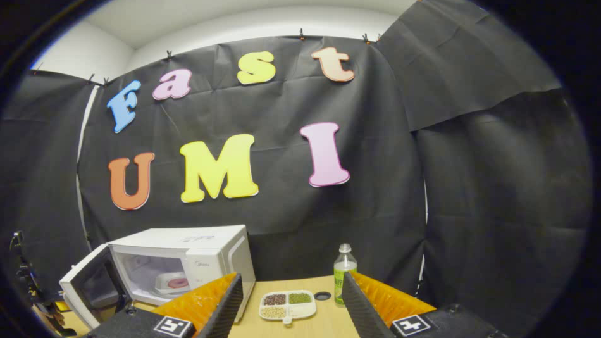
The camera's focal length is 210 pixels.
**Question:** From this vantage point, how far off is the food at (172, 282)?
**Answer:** The food at (172, 282) appears at a camera distance of 18.2in.

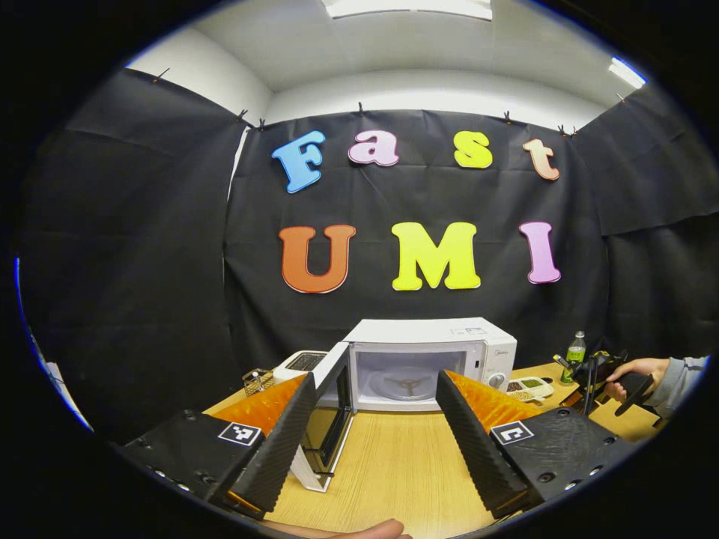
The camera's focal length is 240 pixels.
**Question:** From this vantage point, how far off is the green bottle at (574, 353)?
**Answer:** The green bottle at (574, 353) appears at a camera distance of 17.1in.

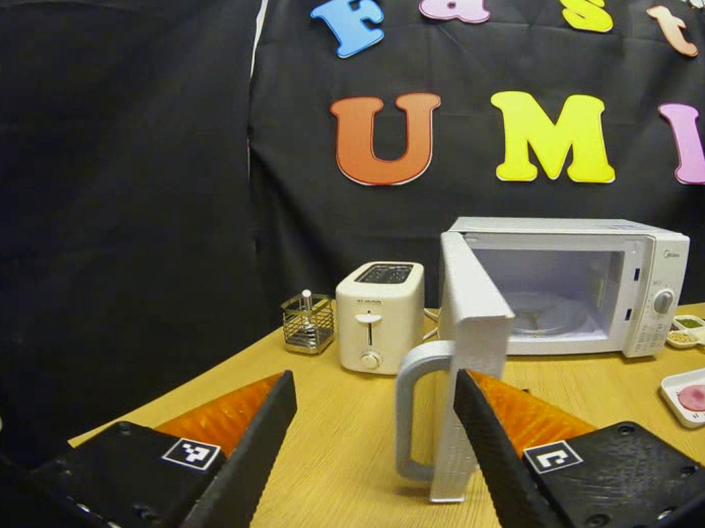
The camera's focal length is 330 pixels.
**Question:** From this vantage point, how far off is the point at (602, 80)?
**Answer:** The point at (602, 80) appears at a camera distance of 22.4in.

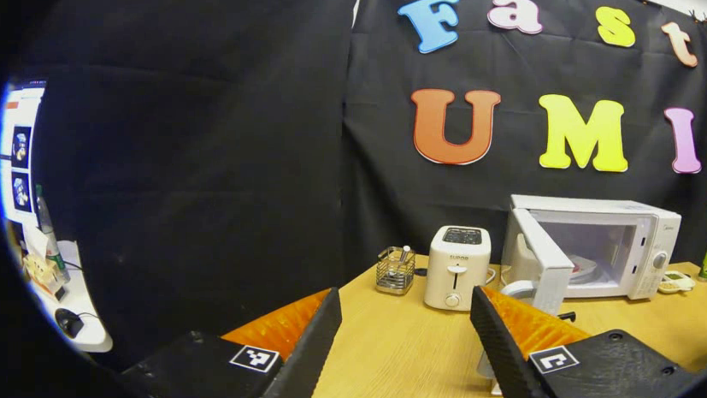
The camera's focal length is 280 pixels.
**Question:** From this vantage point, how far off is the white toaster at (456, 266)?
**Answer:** The white toaster at (456, 266) appears at a camera distance of 18.0in.

